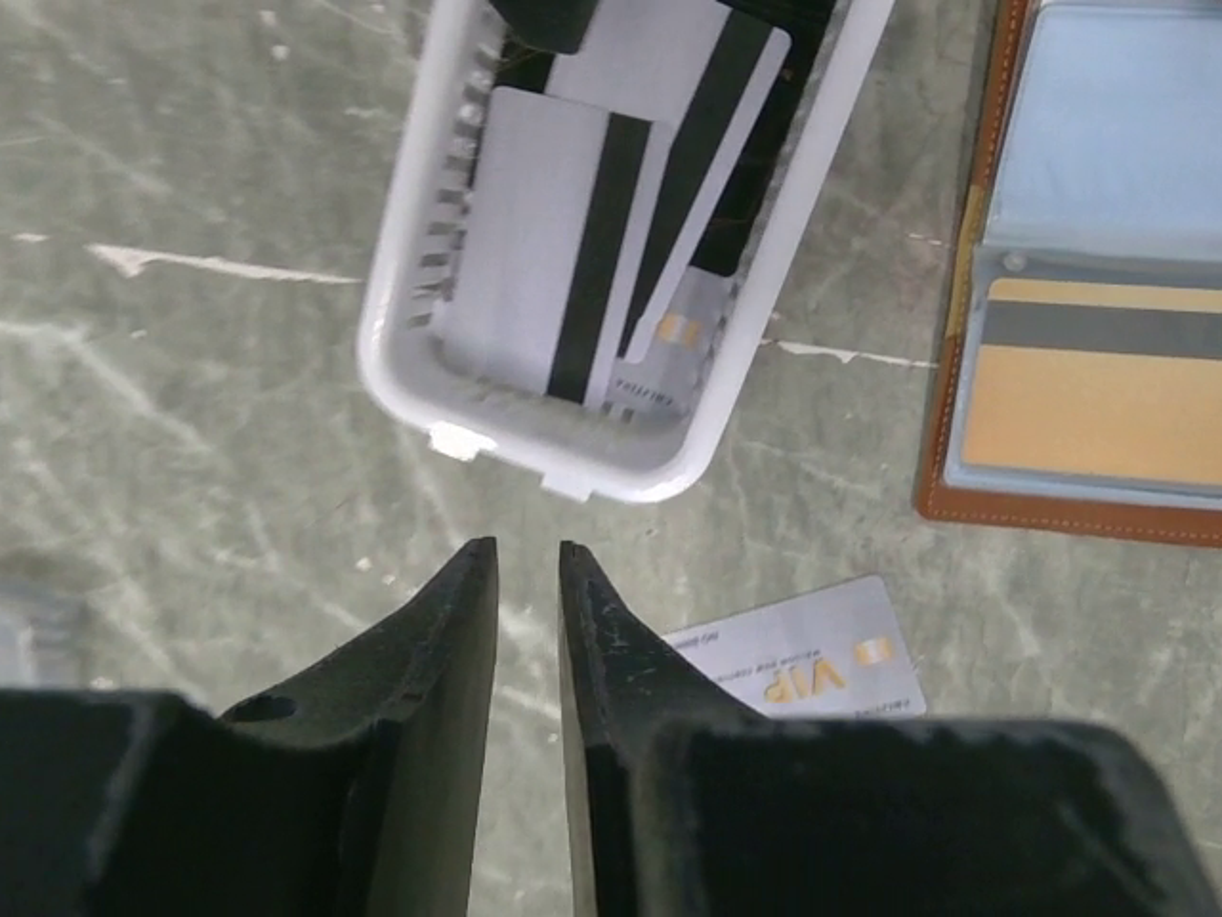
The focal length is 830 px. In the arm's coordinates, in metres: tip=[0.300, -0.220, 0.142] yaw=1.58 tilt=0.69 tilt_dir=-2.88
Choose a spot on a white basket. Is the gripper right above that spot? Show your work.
White basket: at (611, 453)
Where the gripper would land: (606, 454)
Offset right in the image ≈ 0.001 m
Offset up in the image ≈ 0.000 m
Image right, in the arm's axes = (cos(yaw), sin(yaw)) = (cos(1.58), sin(1.58)) = (-0.009, 1.000)
Image up, in the arm's axes = (-sin(yaw), cos(yaw)) = (-1.000, -0.009)
Move = offset right * image right + offset up * image up = 0.001 * (-0.009, 1.000) + 0.000 * (-1.000, -0.009) = (0.000, 0.001) m
Goal = tip + move = (0.300, -0.220) + (0.000, 0.001) = (0.300, -0.219) m
Distance to move = sqrt(0.000^2 + 0.001^2) = 0.001 m
Lined up (within 0.02 m)? 0.001 < 0.02, so yes
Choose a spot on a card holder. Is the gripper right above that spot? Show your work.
Card holder: at (1156, 287)
Where the gripper would land: (606, 454)
Offset right in the image ≈ 0.148 m
Offset up in the image ≈ 0.050 m
Image right, in the arm's axes = (cos(yaw), sin(yaw)) = (cos(1.58), sin(1.58)) = (-0.009, 1.000)
Image up, in the arm's axes = (-sin(yaw), cos(yaw)) = (-1.000, -0.009)
Move = offset right * image right + offset up * image up = 0.148 * (-0.009, 1.000) + 0.050 * (-1.000, -0.009) = (-0.051, 0.148) m
Goal = tip + move = (0.300, -0.220) + (-0.051, 0.148) = (0.249, -0.072) m
Distance to move = sqrt((-0.051)^2 + 0.148^2) = 0.157 m
Lined up (within 0.02 m)? 0.157 >= 0.02, so no
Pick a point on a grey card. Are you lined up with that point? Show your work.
Grey card: at (808, 658)
Where the gripper would land: (606, 454)
Offset right in the image ≈ 0.065 m
Offset up in the image ≈ -0.076 m
Image right, in the arm's axes = (cos(yaw), sin(yaw)) = (cos(1.58), sin(1.58)) = (-0.009, 1.000)
Image up, in the arm's axes = (-sin(yaw), cos(yaw)) = (-1.000, -0.009)
Move = offset right * image right + offset up * image up = 0.065 * (-0.009, 1.000) + (-0.076) * (-1.000, -0.009) = (0.075, 0.066) m
Goal = tip + move = (0.300, -0.220) + (0.075, 0.066) = (0.375, -0.154) m
Distance to move = sqrt(0.075^2 + 0.066^2) = 0.100 m
Lined up (within 0.02 m)? 0.100 >= 0.02, so no
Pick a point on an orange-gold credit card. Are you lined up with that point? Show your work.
Orange-gold credit card: at (1138, 383)
Where the gripper would land: (606, 454)
Offset right in the image ≈ 0.148 m
Offset up in the image ≈ 0.023 m
Image right, in the arm's axes = (cos(yaw), sin(yaw)) = (cos(1.58), sin(1.58)) = (-0.009, 1.000)
Image up, in the arm's axes = (-sin(yaw), cos(yaw)) = (-1.000, -0.009)
Move = offset right * image right + offset up * image up = 0.148 * (-0.009, 1.000) + 0.023 * (-1.000, -0.009) = (-0.024, 0.148) m
Goal = tip + move = (0.300, -0.220) + (-0.024, 0.148) = (0.276, -0.072) m
Distance to move = sqrt((-0.024)^2 + 0.148^2) = 0.150 m
Lined up (within 0.02 m)? 0.150 >= 0.02, so no
